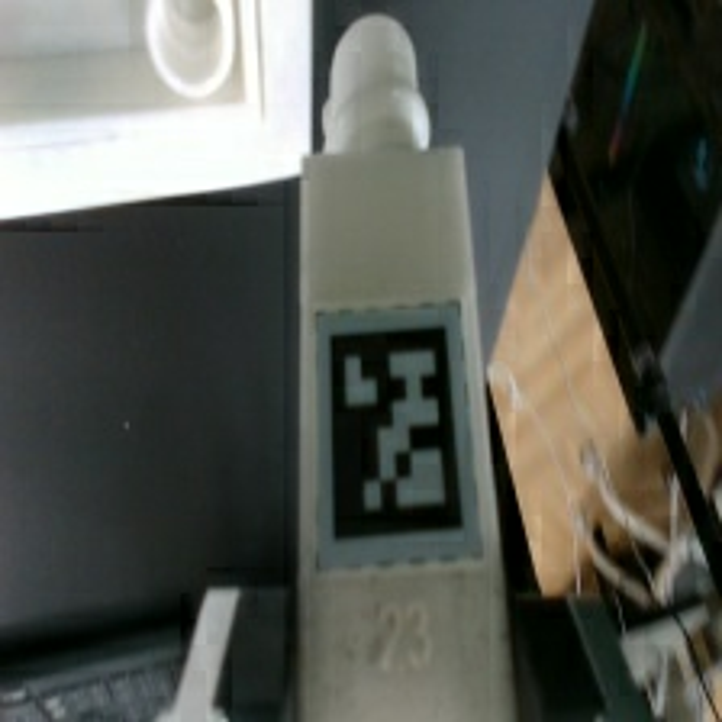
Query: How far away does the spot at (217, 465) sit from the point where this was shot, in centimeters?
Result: 39.6
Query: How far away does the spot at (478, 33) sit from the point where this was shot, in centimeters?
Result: 26.3
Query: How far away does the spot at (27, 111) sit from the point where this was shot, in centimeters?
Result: 20.4
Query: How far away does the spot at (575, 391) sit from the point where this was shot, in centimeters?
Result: 215.0
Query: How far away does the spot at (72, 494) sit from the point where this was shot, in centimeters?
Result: 37.2
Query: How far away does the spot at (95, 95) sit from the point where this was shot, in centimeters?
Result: 21.1
